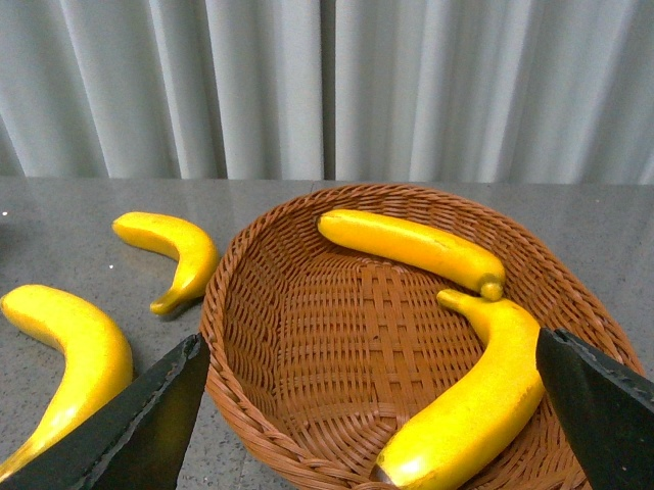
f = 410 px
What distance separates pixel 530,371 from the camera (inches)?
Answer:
I'd say 9.1 inches.
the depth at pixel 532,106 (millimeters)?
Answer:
Maybe 605 millimeters.
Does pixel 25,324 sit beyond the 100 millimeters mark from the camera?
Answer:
Yes.
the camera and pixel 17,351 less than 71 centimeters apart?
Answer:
Yes.
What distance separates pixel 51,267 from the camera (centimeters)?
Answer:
Close to 41.5 centimeters.
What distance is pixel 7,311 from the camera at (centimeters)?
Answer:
It's roughly 32.0 centimeters from the lens.
